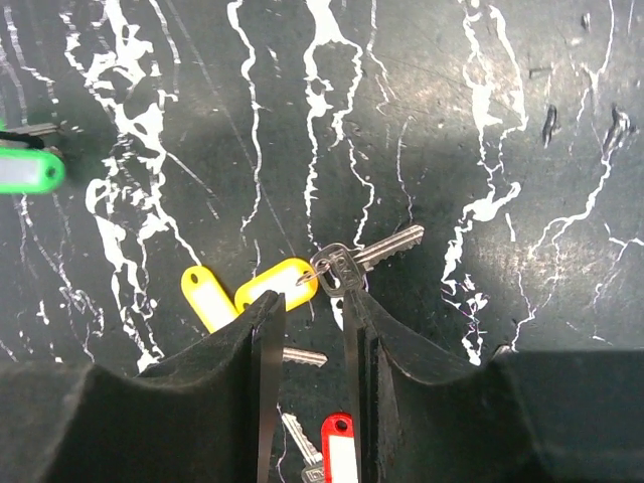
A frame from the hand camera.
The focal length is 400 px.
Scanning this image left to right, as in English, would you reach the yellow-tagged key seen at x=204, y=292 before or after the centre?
Before
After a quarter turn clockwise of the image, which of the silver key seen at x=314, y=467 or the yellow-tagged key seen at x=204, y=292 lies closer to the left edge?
The silver key
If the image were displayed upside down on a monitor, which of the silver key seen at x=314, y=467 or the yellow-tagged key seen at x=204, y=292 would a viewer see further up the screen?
The silver key
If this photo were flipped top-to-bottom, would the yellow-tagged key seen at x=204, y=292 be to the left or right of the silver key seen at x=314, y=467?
Left
